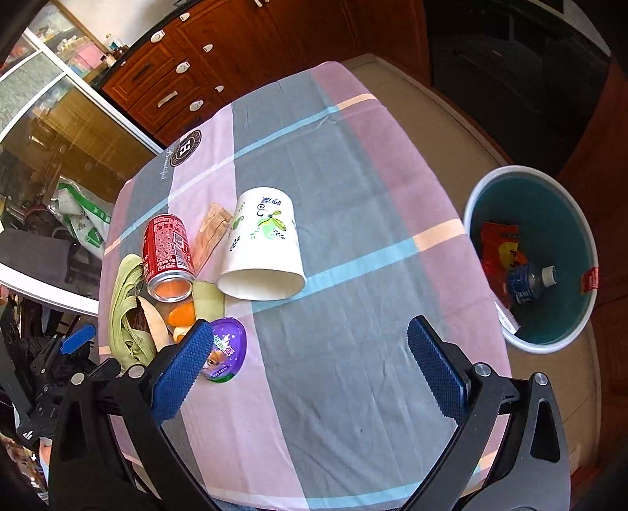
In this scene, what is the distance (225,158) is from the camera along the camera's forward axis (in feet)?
1.027

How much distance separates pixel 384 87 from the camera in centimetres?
90.7

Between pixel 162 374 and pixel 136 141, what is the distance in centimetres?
134.2

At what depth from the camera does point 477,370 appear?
0.062m

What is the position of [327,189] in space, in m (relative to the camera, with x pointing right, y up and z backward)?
(0.017, 0.064, -0.235)

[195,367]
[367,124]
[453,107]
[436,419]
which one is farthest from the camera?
[453,107]

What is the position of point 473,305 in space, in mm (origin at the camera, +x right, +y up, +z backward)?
(127, -40, -155)

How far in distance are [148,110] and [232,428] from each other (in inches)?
51.80

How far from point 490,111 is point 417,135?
317 mm

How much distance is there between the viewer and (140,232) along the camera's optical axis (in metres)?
0.339

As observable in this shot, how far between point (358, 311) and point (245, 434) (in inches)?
6.34

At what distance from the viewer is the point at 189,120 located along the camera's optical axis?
1001 mm

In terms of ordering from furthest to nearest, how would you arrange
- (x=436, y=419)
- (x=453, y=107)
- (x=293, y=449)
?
(x=453, y=107), (x=293, y=449), (x=436, y=419)

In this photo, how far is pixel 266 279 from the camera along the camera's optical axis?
0.194 metres

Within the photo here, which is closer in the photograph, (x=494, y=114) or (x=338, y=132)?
(x=338, y=132)

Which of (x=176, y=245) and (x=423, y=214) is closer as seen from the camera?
(x=423, y=214)

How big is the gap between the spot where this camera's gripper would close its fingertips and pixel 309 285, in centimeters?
7.9

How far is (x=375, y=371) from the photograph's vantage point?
16.6 centimetres

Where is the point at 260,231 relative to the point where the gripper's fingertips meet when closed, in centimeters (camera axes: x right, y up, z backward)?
(-3.7, 5.3, -4.3)

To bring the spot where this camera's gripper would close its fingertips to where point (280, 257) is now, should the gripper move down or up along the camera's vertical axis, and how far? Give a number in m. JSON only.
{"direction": "up", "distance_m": 0.034}

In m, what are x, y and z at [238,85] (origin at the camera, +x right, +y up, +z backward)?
(-0.356, 0.829, -0.942)

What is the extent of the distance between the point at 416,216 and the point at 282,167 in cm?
15.8

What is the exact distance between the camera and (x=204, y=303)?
0.221 meters

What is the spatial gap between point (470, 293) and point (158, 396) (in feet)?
0.666

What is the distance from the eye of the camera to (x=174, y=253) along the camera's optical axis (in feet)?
0.730

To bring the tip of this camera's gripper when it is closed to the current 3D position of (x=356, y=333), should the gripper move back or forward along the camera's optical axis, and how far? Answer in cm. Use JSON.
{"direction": "forward", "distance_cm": 5.2}

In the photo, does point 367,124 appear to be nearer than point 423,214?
No
